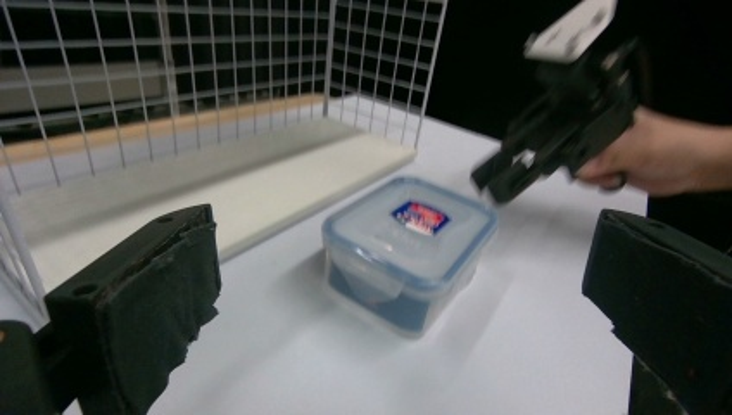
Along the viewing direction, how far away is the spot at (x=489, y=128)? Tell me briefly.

The spot at (x=489, y=128) lies at roughly 29.6 in from the camera.

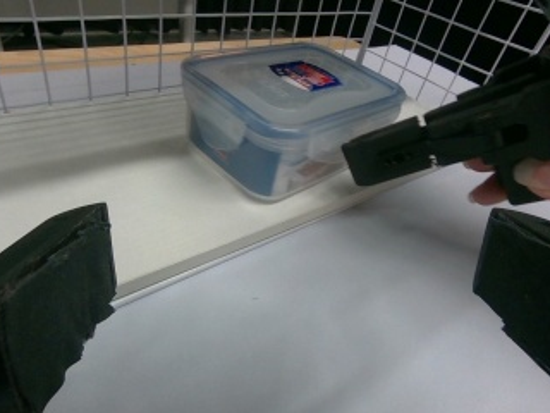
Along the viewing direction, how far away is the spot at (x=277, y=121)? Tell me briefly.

The spot at (x=277, y=121) lies at roughly 7.3 in from the camera.

